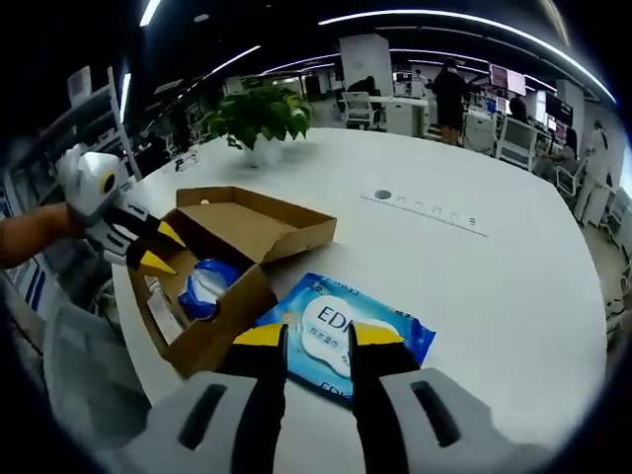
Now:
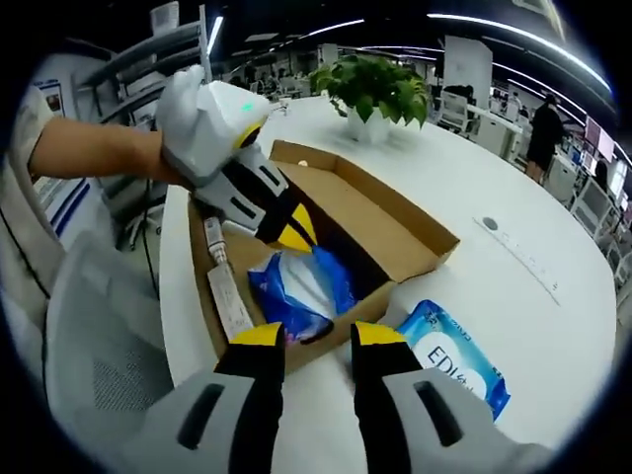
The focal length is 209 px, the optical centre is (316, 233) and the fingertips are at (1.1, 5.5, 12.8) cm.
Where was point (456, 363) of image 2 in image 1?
[350, 316]
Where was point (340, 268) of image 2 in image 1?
[230, 268]
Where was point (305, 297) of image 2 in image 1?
[210, 297]
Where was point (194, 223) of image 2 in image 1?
[134, 275]
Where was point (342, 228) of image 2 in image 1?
[222, 239]
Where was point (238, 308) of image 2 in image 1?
[168, 317]
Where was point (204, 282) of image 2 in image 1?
[146, 309]
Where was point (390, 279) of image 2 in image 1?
[254, 263]
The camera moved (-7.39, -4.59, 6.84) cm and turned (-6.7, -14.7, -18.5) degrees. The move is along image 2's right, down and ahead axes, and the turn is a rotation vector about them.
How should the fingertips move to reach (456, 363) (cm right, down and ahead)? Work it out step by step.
Same point in image 1: (350, 316)
Lens distortion: too large to triangulate
Estimated depth ≈ 13.8 cm
Right of the camera ≈ 13.6 cm
Down from the camera ≈ 12.7 cm
Offset = (right, down, depth) − fingertips = (13.6, 12.7, 13.8) − (1.1, 5.5, 12.8) = (12.5, 7.2, 1.0) cm
Between the fingers? no
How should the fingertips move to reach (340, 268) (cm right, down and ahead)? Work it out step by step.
Same point in image 1: (230, 268)
Lens distortion: too large to triangulate
Estimated depth ≈ 21.5 cm
Right of the camera = (x − centre x) × depth ÷ focal length = (340 − 316) × 21.5 ÷ 209 = 2.5 cm
Down from the camera = (y − centre y) × depth ÷ focal length = (268 − 233) × 21.5 ÷ 209 = 3.6 cm
Offset = (right, down, depth) − fingertips = (2.5, 3.6, 21.5) − (1.1, 5.5, 12.8) = (1.4, -1.9, 8.7) cm
Between the fingers? no
